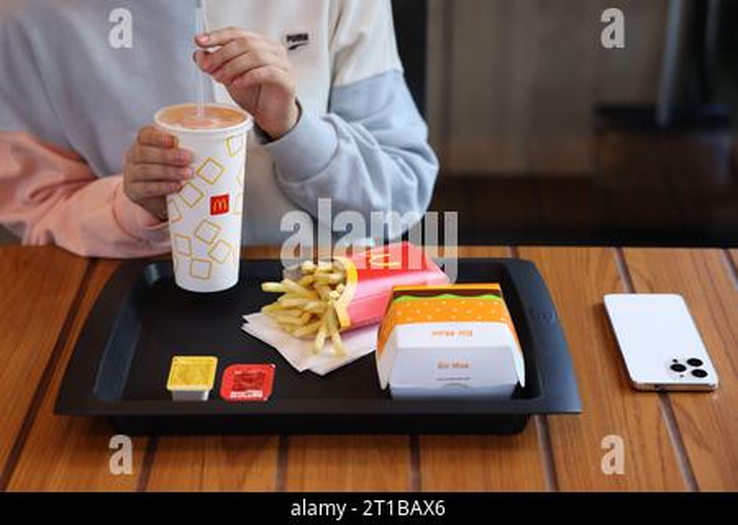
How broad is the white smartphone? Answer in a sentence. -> The span of the white smartphone from edge to edge is 0.07 m.
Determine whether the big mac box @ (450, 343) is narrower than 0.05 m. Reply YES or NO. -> NO.
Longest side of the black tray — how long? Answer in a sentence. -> In real life, the black tray is about 0.40 m long.
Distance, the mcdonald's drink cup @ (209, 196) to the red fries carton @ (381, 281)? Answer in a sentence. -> Taking depth into account, the mcdonald's drink cup @ (209, 196) and the red fries carton @ (381, 281) are 0.16 m apart.
